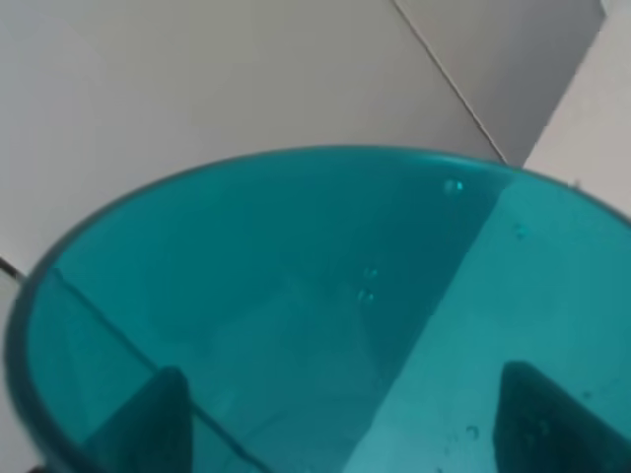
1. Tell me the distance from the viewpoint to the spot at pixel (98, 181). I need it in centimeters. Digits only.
44.7
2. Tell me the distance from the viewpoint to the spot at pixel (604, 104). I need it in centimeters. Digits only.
47.3
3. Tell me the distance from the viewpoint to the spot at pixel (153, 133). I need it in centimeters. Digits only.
45.6
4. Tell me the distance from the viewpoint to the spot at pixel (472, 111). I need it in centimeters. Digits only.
58.8
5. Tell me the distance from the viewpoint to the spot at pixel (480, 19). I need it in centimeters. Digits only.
56.0
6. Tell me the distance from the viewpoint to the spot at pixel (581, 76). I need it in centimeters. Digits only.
52.0
